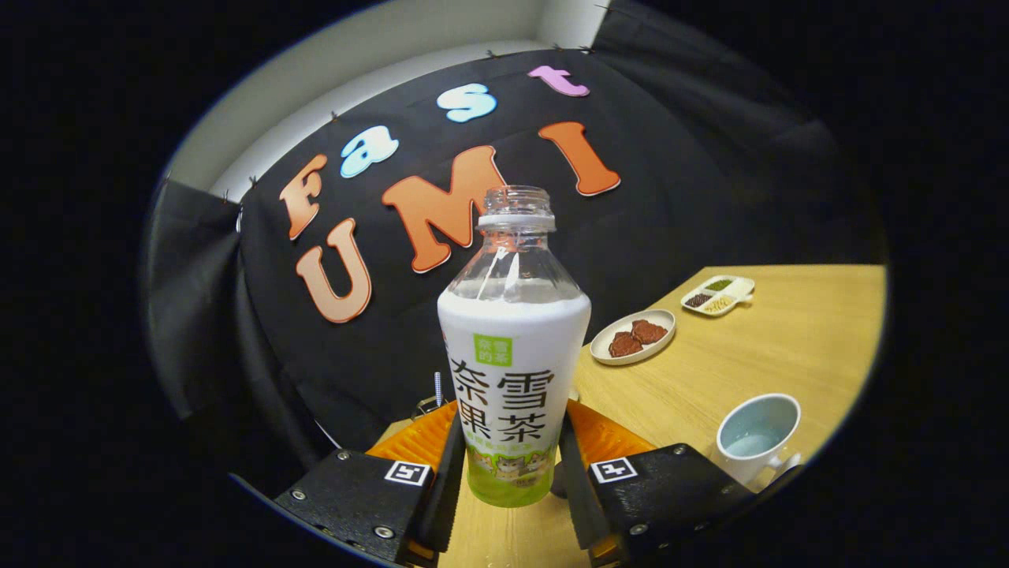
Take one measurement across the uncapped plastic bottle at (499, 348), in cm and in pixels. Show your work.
Real size ≈ 5.0 cm
Endpoints: (447, 358), (585, 333)
Size in pixels = √((585 - 447)² + (358 - 333)²) = 140 px
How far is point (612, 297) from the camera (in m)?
0.651
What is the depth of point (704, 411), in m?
0.220
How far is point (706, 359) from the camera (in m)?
0.309
